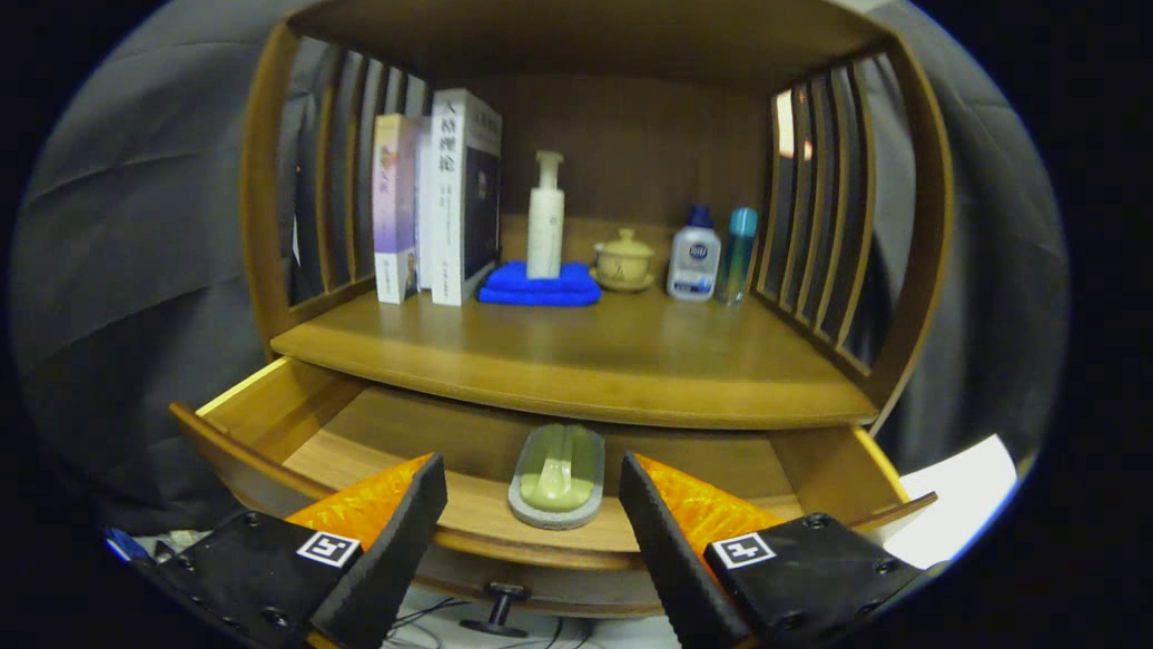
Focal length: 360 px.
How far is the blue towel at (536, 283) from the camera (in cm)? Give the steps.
Physical size ≈ 12.3 cm
Endpoints: (486, 283), (597, 285)
Size in the image = sqrt((597 - 486)^2 + (285 - 283)^2) = 111 px
Distance = focal length * physical size / size in the image = 360 * 12.3 / 111 = 39.9 cm
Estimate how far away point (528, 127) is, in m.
0.474
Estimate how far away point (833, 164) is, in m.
0.270
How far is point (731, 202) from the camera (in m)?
0.462
